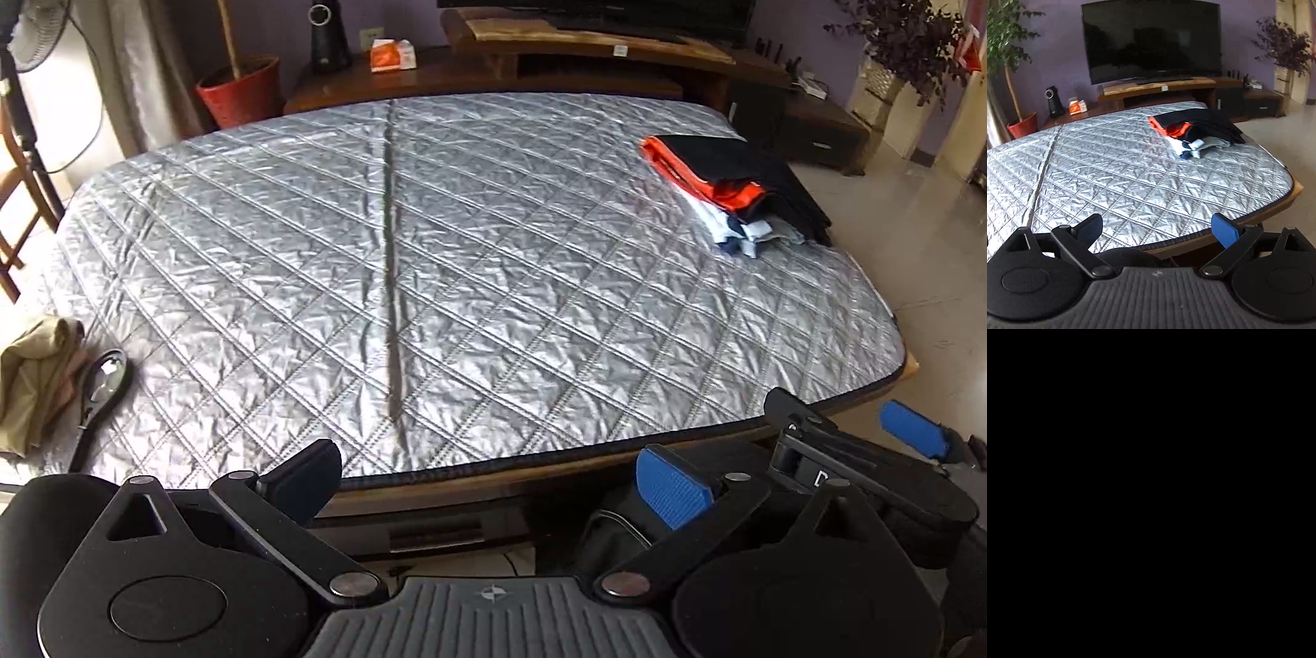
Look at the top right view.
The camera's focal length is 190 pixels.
Estimate the distance that separates the television at column 1151, row 40 and the wooden TV stand at column 1171, row 89. In m, please. I'd say 0.40 meters.
Estimate the distance between the camera and the television at column 1151, row 40. In m, please. The television at column 1151, row 40 sits about 1.13 meters away.
quick q: the wooden TV stand at column 1171, row 89 farther from cam than the spot at pixel column 1301, row 104? Answer yes or no. no
What's the distance from my viewpoint to the spot at pixel column 1260, row 58? In m, please. It's 1.55 meters away.
Determine whether the spot at pixel column 1030, row 204 or the spot at pixel column 1098, row 90 is closer to the camera. the spot at pixel column 1030, row 204
Distance of the spot at pixel column 1301, row 104 relative to the spot at pixel column 1030, row 204? In m, please. Looks like 3.23 meters.
How far is the spot at pixel column 1156, row 101 located from the spot at pixel column 1260, row 58? In m, please. Roughly 1.37 meters.
